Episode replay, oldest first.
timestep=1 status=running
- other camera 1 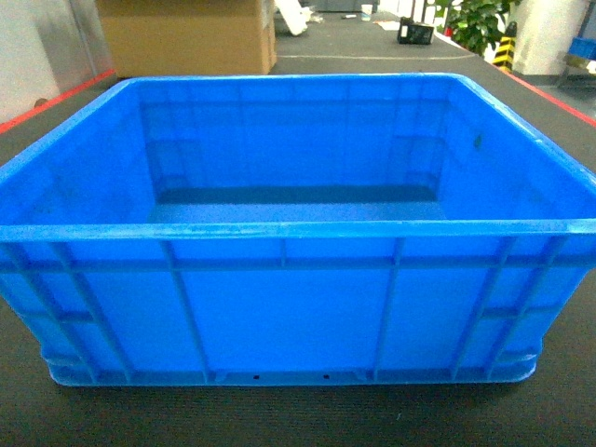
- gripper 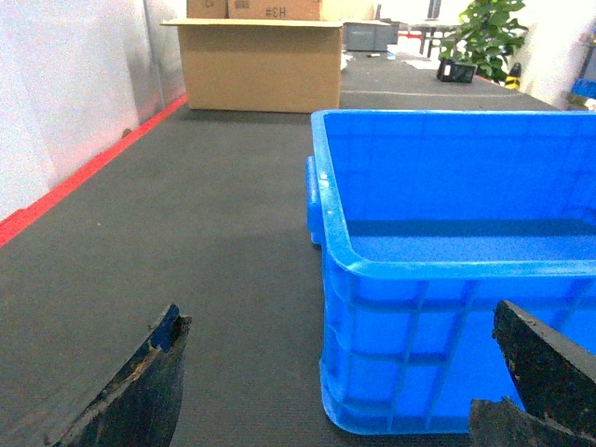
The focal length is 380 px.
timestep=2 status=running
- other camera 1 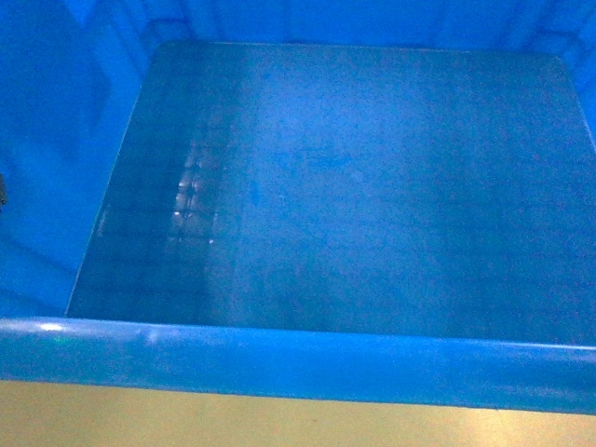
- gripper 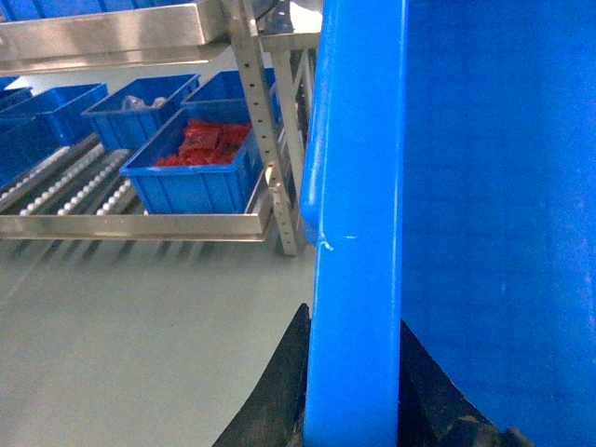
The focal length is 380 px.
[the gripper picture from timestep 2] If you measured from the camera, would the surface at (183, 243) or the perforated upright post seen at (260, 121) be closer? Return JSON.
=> {"result": "perforated upright post seen at (260, 121)"}
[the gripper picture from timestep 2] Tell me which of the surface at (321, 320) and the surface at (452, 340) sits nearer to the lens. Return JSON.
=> {"result": "surface at (321, 320)"}
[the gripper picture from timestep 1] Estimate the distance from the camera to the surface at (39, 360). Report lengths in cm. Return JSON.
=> {"result_cm": 35.1}
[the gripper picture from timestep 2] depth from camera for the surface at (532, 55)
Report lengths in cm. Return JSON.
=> {"result_cm": 23.9}
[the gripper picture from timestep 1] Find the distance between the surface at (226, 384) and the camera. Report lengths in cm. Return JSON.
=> {"result_cm": 33.1}
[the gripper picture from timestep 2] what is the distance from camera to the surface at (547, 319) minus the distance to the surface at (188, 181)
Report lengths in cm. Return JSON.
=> {"result_cm": -89.1}
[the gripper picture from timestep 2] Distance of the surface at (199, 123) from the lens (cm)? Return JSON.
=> {"result_cm": 143.1}
